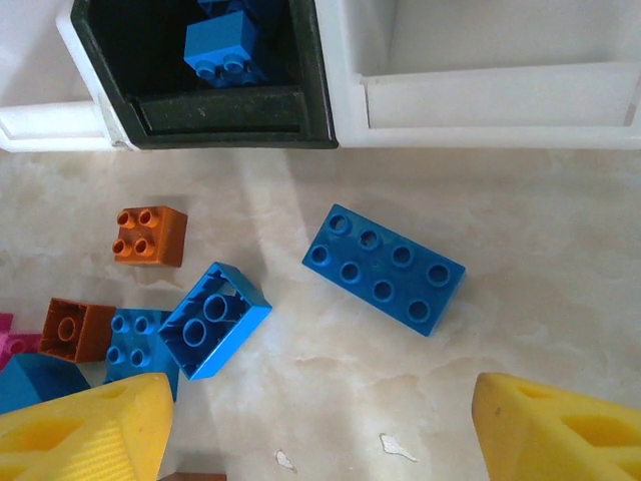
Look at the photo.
### Would a left-to-right scan of this photo reach the orange-brown lego at 150,239 before the blue brick at 399,276?
Yes

### Would the NumPy slice img[:, :img.shape[1] // 2] include the part of the black container at 167,109?
Yes

### If a plan requires the orange-brown lego at 150,239 to be right of the gripper in the camera view, is that requirement met?
No

